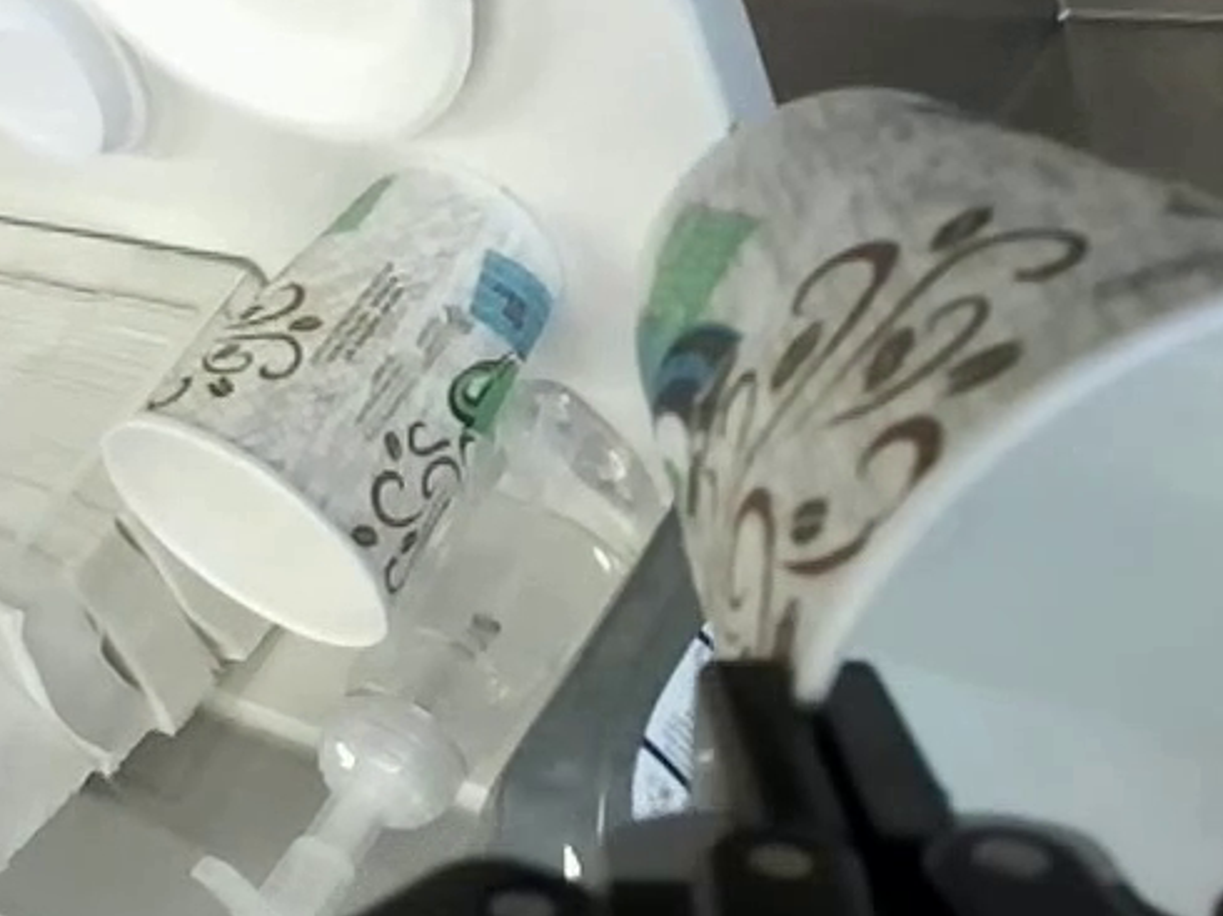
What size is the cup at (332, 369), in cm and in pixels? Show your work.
True size ≈ 12.4 cm
Edge pixels: (218, 587), (435, 173)
Size in pixels = √((435 - 218)² + (587 - 173)²) = 467 px
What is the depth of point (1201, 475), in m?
0.196
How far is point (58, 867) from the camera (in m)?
0.632
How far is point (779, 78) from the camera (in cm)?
43.1
